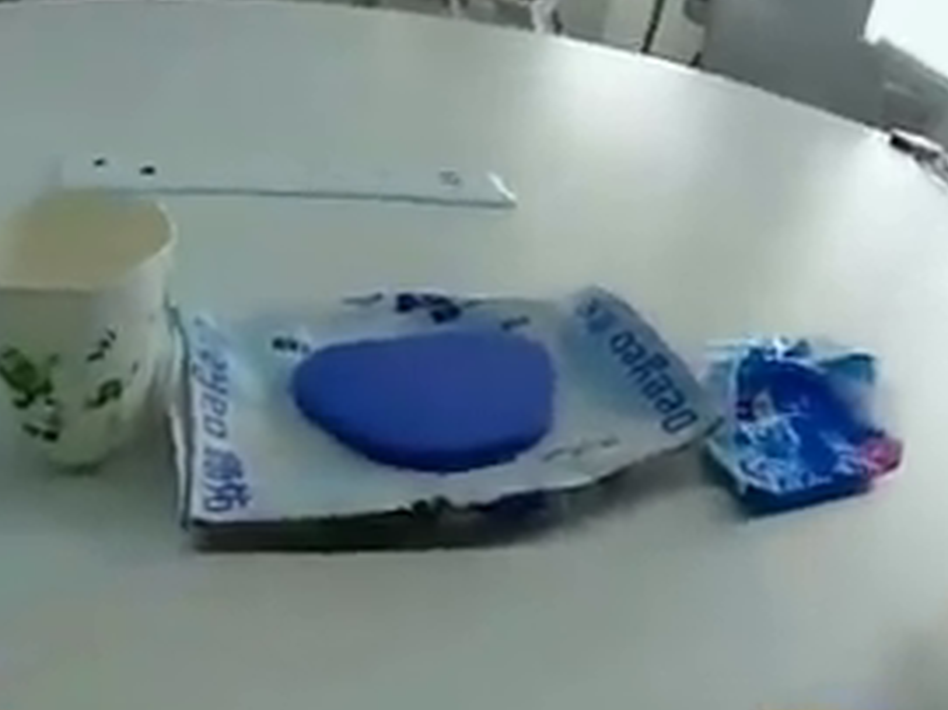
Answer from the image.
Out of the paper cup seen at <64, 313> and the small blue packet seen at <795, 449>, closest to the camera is the paper cup.
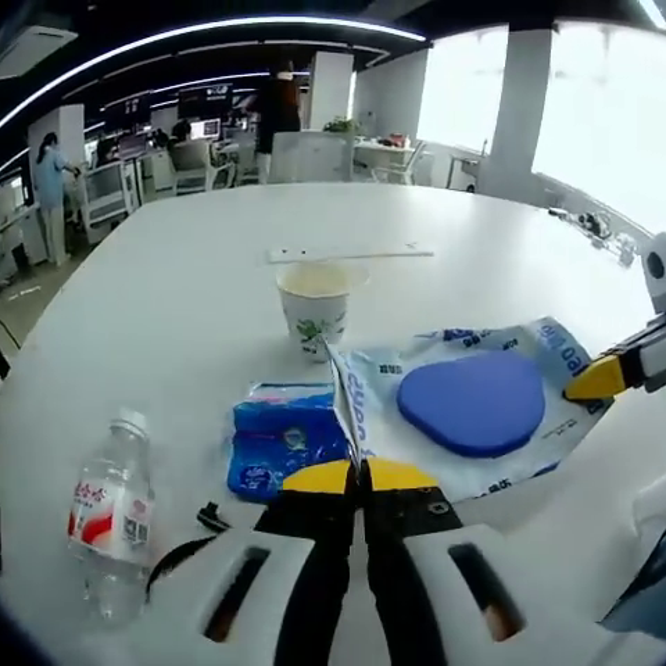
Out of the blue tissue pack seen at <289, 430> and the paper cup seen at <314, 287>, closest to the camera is the blue tissue pack.
